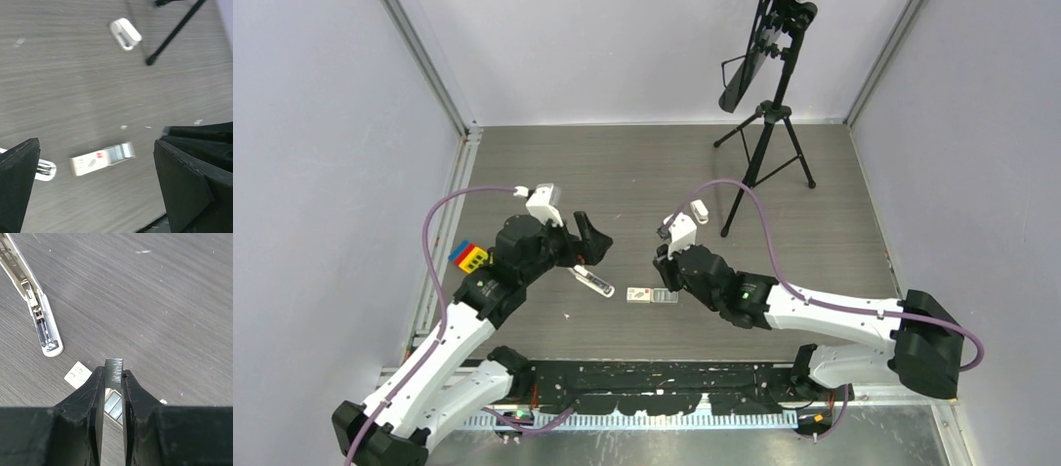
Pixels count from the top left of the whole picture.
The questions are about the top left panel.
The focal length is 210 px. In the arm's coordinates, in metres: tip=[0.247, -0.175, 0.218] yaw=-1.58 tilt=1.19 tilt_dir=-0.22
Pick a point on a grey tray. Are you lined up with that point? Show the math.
Grey tray: pixel (122, 151)
Where the gripper would land, going straight down: (34, 159)
Gap right in the picture ≈ 0.156 m
Gap up in the picture ≈ 0.019 m
Picture right, in the arm's axes = (cos(yaw), sin(yaw)) = (cos(-1.58), sin(-1.58)) = (-0.009, -1.000)
Picture up, in the arm's axes = (-sin(yaw), cos(yaw)) = (1.000, -0.009)
Move = gap right · picture right + gap up · picture up = 0.156 · (-0.009, -1.000) + 0.019 · (1.000, -0.009) = (0.018, -0.156) m
Target = tip + move = (0.247, -0.175) + (0.018, -0.156) = (0.265, -0.331) m
Distance to move = √(0.018² + (-0.156)²) = 0.157 m
Lined up (within 0.02 m)? 0.157 ≥ 0.02, so no
